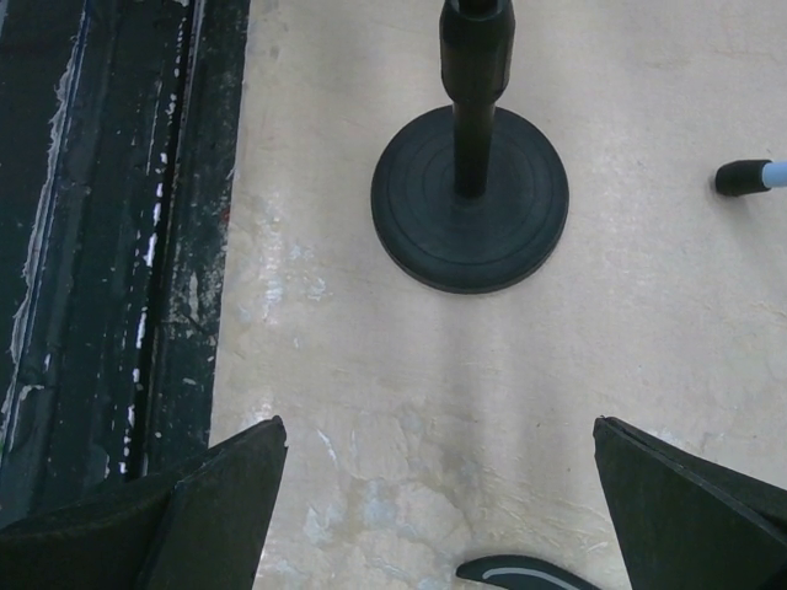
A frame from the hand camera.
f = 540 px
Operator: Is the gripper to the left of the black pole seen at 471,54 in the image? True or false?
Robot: True
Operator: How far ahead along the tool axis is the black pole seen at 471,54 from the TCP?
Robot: Around 9.8 cm
